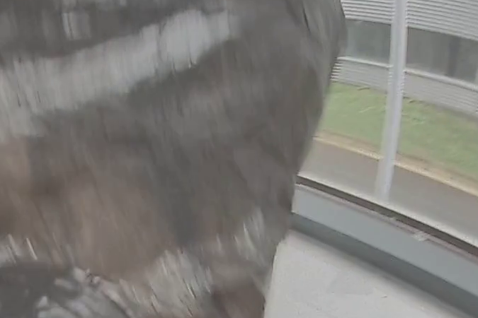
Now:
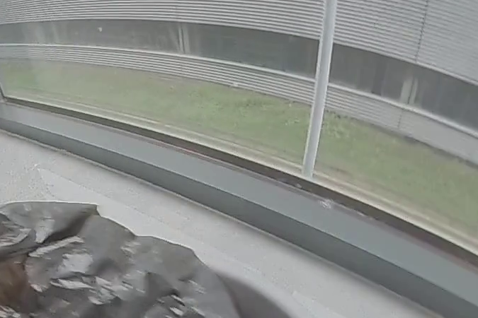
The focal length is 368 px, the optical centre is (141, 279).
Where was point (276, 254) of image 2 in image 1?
[372, 283]
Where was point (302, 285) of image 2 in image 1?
[395, 314]
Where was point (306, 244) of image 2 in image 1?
[399, 274]
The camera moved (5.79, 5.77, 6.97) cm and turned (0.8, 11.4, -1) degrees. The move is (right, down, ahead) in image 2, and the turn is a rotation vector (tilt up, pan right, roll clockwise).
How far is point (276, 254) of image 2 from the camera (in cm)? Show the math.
Match in image 1: (372, 283)
Lens distortion: too large to triangulate
Estimated depth ~ 52.3 cm
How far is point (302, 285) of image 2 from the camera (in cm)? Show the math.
Match in image 1: (395, 314)
Lens distortion: too large to triangulate
Estimated depth ~ 48.3 cm
